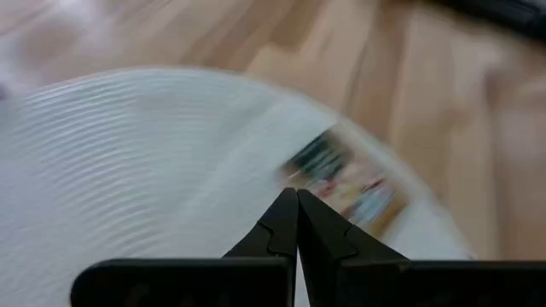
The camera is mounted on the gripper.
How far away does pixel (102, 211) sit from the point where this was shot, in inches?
About 6.4 inches.
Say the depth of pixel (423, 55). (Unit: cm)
About 31.7 centimetres.
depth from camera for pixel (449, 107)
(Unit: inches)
About 10.8 inches.
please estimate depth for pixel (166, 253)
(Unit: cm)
About 15.8 centimetres.
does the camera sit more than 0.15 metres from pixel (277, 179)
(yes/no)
Yes.
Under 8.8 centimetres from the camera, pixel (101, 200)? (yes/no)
No.
